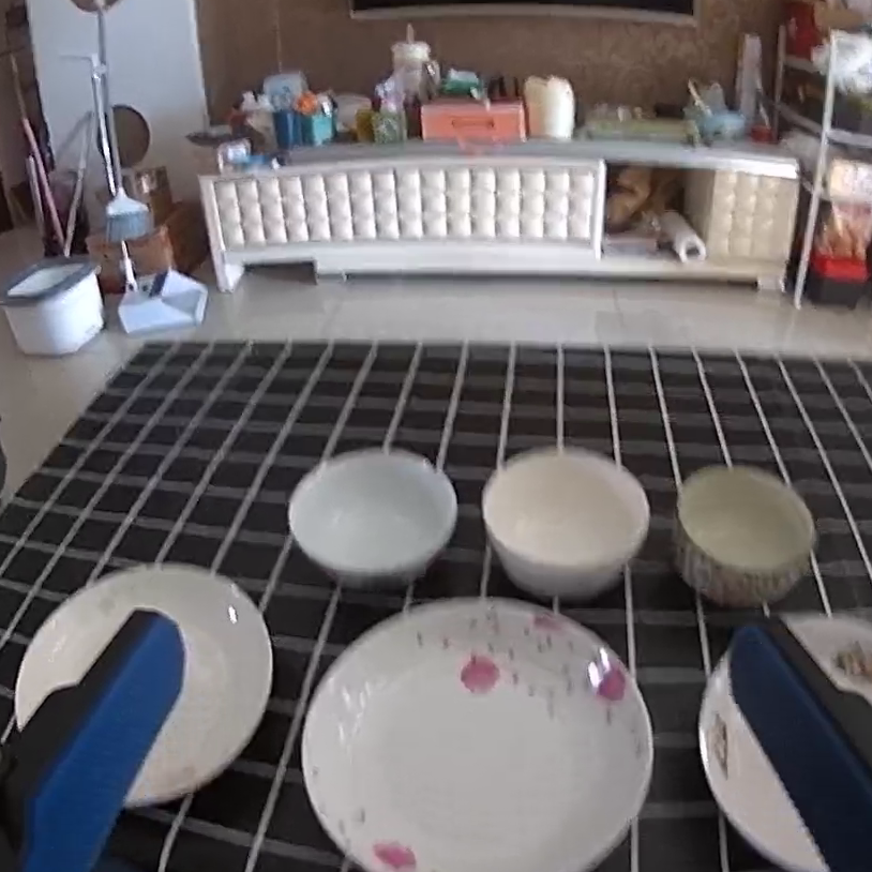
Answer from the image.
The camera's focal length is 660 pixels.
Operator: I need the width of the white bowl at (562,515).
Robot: Best guess: 10.9 centimeters.
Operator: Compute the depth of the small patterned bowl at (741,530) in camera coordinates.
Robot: I'd say 44.9 centimeters.
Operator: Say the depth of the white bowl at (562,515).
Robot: Estimated at 46.8 centimeters.
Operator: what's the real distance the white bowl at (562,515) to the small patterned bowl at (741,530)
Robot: Just about 13.6 centimeters.
